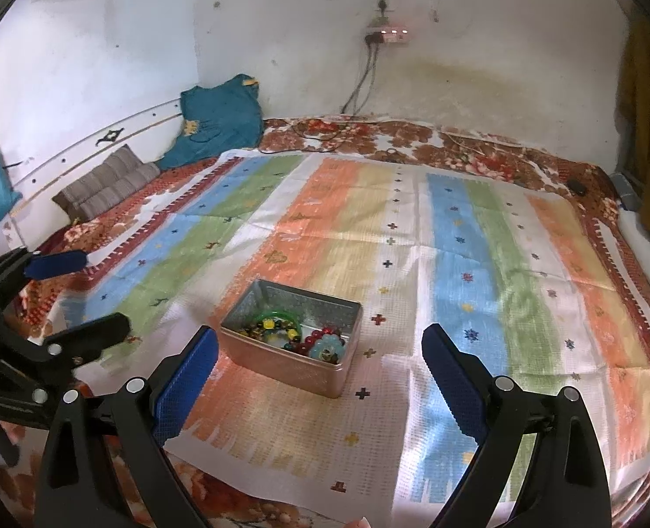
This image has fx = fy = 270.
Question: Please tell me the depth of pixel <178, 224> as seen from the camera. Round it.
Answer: 56cm

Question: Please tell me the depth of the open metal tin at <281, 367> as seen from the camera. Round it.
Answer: 27cm

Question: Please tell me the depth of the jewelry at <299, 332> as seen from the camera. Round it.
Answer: 34cm

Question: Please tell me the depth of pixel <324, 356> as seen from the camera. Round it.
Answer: 31cm

